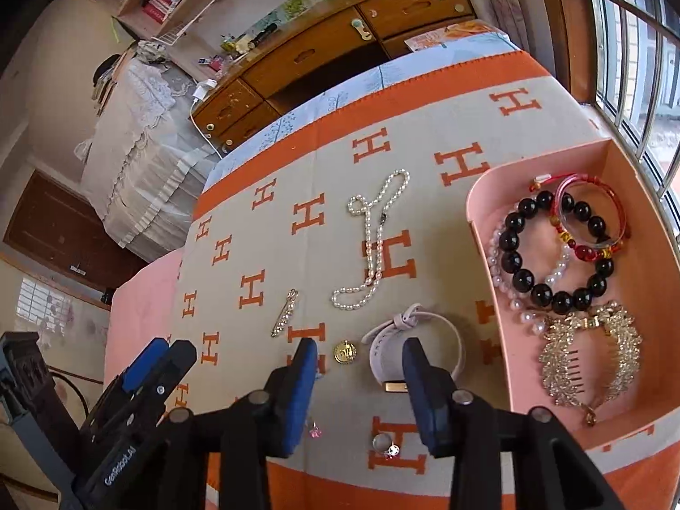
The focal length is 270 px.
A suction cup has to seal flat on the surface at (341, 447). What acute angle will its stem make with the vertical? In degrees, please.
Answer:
roughly 0 deg
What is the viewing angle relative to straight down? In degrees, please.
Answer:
roughly 42 deg
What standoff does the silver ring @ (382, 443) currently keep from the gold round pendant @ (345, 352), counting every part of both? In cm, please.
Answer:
roughly 6 centimetres
